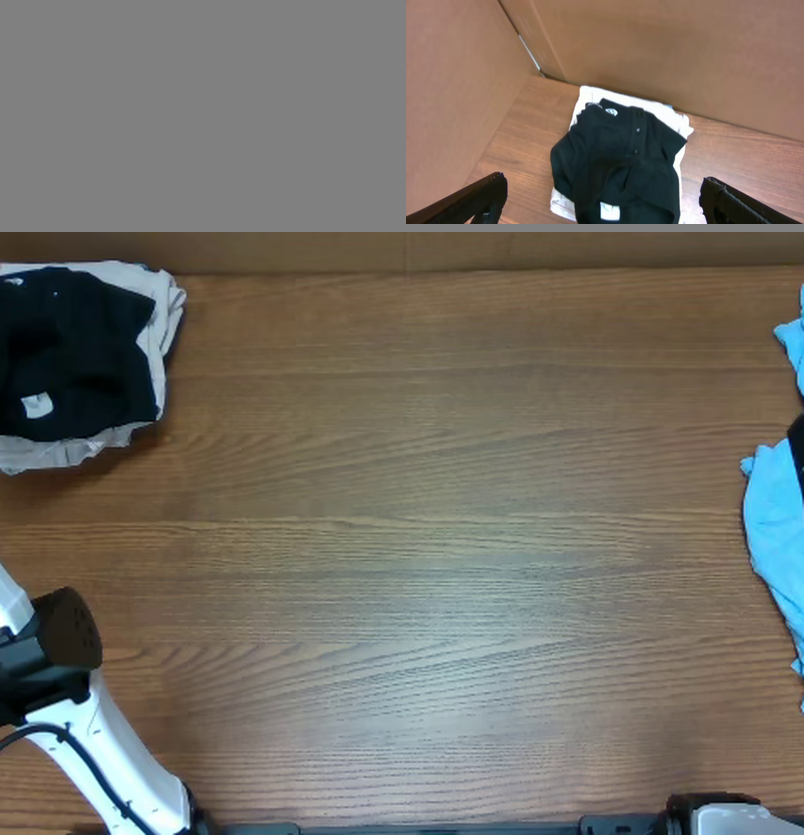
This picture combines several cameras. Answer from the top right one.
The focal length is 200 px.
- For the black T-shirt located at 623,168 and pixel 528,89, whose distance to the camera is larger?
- pixel 528,89
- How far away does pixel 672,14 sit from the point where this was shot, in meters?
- 0.304 m
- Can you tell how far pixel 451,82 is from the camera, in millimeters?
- 396 mm
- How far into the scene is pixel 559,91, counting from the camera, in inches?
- 23.6 in
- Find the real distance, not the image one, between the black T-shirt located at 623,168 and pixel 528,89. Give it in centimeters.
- 41.3 cm
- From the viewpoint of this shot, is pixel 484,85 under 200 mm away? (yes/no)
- no
